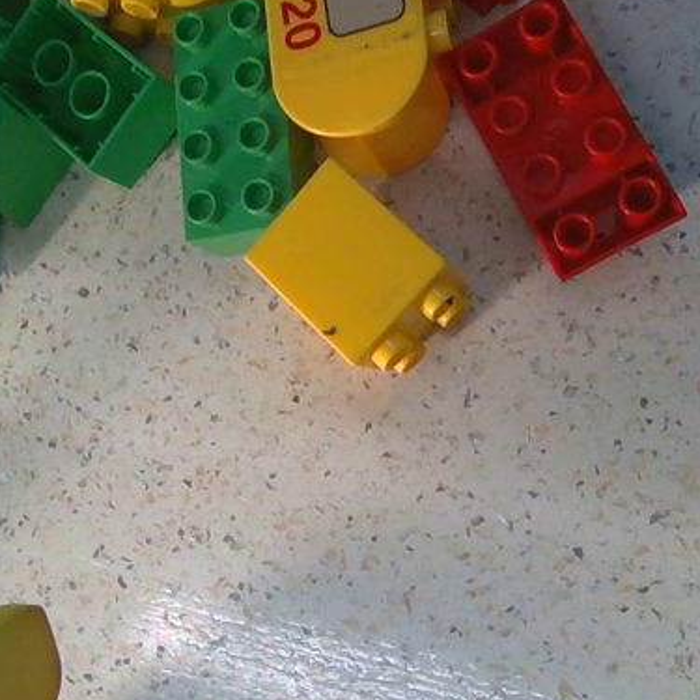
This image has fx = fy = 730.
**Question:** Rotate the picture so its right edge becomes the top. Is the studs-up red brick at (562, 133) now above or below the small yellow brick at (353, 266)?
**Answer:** above

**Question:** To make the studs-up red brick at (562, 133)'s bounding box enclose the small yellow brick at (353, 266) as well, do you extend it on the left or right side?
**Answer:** left

